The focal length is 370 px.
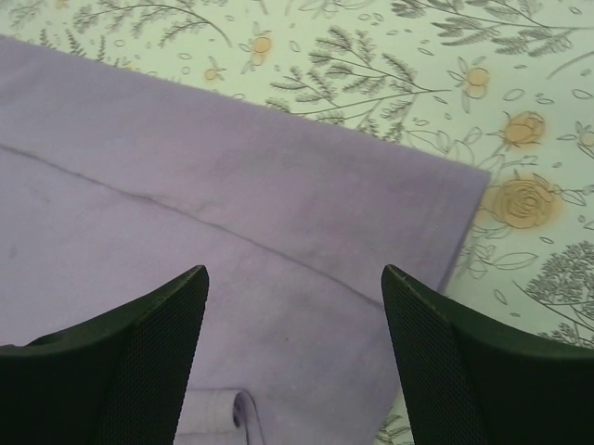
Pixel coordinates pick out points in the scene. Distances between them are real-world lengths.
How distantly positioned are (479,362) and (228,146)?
209 millimetres

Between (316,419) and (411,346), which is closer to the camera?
(411,346)

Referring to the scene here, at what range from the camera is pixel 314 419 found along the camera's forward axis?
217 millimetres

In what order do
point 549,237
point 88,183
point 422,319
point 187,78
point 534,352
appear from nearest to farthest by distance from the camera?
point 534,352 < point 422,319 < point 549,237 < point 187,78 < point 88,183

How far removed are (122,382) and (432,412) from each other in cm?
7.7

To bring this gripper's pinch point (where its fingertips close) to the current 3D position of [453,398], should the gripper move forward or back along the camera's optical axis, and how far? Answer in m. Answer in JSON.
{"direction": "back", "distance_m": 0.067}

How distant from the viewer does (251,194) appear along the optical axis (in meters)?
0.237

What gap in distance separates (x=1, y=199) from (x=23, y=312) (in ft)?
0.341

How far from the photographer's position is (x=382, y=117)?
21.7 centimetres

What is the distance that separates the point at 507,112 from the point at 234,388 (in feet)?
0.755

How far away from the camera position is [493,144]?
7.75 inches

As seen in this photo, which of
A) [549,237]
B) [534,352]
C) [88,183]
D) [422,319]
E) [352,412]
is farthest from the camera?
[88,183]

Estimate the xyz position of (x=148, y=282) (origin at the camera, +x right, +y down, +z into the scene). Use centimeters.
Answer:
(-10.8, 4.0, 26.2)

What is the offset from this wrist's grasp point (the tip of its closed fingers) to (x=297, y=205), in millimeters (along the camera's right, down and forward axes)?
(1, -32, 77)

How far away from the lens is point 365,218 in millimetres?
212

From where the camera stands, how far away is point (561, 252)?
0.184 meters

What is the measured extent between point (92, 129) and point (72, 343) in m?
0.267

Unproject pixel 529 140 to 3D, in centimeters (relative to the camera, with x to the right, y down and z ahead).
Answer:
(12.3, -4.6, 19.1)

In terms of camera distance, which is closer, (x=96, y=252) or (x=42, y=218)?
(x=96, y=252)

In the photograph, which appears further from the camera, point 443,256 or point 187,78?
point 187,78

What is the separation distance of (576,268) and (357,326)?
11.6 centimetres

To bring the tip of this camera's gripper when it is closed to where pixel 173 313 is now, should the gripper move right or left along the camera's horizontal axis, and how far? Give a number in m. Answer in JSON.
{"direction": "left", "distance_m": 0.036}

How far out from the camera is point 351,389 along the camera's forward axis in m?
0.211

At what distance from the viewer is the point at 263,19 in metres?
0.248

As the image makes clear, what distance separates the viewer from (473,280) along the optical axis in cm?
19.6

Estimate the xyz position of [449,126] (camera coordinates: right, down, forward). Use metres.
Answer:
(0.086, -0.057, 0.205)

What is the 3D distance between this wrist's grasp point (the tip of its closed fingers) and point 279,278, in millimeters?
82
